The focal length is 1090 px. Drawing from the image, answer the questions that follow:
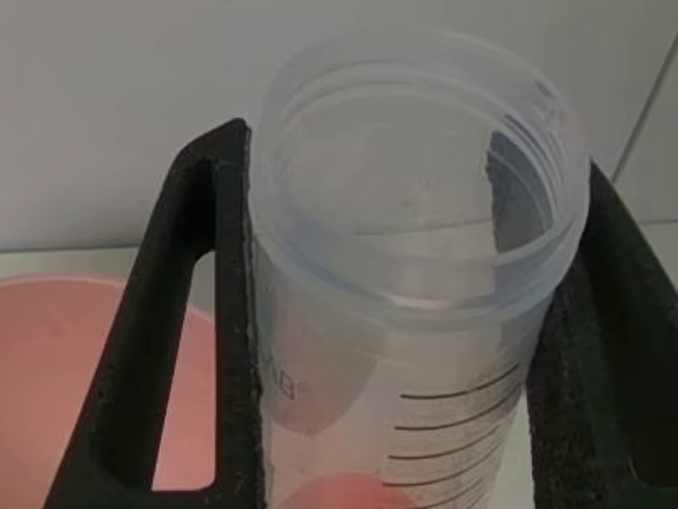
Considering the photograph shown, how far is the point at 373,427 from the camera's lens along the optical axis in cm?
10.9

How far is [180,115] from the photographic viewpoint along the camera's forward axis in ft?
1.204

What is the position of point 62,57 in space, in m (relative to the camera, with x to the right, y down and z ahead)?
(-0.088, -0.063, 0.339)

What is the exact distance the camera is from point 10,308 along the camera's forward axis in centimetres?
32.7

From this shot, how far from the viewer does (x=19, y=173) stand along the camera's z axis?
38.0cm

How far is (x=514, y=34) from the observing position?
1.182 ft

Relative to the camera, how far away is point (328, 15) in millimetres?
341

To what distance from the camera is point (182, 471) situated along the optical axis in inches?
13.19

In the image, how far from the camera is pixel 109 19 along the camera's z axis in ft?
1.077

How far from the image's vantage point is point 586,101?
0.394 m

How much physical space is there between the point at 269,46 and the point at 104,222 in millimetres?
107

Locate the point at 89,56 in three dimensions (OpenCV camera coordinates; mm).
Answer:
(-80, -63, 339)

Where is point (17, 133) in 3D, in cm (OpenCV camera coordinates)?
(-11.0, -4.1, 36.4)
